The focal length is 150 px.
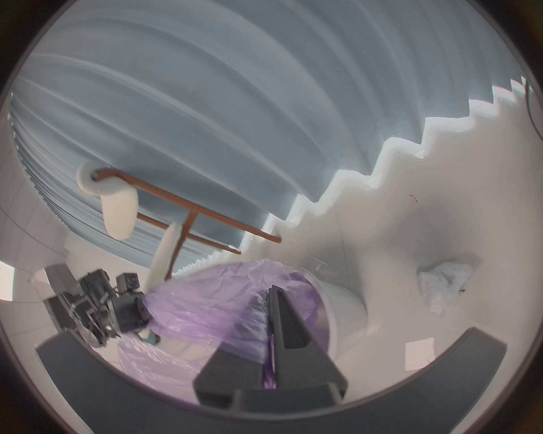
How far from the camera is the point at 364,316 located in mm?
270

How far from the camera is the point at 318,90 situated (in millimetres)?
231

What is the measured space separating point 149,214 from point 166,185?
0.759 ft

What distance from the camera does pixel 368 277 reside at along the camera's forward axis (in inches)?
12.82

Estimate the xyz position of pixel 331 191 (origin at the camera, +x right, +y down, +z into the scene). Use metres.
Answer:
(0.244, -0.103, 0.555)

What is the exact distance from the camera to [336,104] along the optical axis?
0.839ft

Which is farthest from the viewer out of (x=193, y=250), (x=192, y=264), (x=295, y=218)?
(x=192, y=264)

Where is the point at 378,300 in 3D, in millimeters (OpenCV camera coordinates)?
(264, 202, 279)

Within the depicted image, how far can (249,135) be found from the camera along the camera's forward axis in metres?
0.348

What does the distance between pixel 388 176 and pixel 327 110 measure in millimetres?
301

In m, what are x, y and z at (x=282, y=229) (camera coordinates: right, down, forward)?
(0.055, 0.056, 0.702)

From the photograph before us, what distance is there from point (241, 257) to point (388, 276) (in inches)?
29.72

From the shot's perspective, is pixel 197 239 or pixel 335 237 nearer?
pixel 335 237

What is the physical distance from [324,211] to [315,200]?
5.7 cm

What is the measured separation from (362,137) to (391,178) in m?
0.168

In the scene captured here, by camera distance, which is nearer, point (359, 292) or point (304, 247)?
point (359, 292)

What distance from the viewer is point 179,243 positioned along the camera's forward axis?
463 mm

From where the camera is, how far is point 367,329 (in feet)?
0.856

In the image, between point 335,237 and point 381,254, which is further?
point 335,237

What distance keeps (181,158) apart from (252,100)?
27.1cm

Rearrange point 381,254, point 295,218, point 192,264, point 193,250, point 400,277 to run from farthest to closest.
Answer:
1. point 192,264
2. point 193,250
3. point 295,218
4. point 381,254
5. point 400,277

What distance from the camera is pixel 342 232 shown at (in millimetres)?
449

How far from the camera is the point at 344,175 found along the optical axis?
1.717ft
